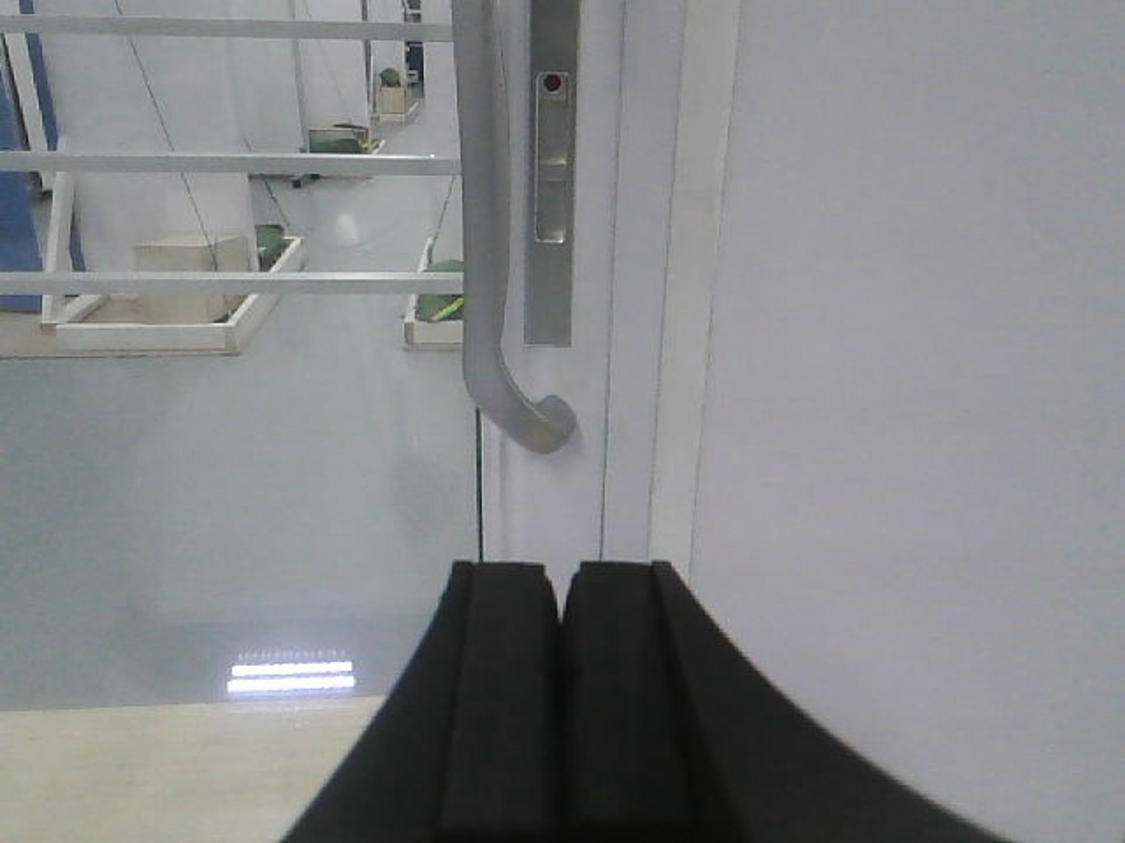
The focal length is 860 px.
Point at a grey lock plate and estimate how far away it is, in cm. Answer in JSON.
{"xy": [549, 176], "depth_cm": 47.1}
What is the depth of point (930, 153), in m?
0.49
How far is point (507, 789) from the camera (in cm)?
7.5
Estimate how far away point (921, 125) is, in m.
0.49
